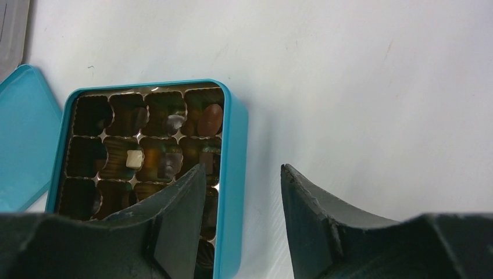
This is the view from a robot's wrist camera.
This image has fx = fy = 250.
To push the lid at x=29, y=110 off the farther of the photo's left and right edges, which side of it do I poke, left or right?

Left.

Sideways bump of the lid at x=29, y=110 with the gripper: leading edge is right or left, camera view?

Left.

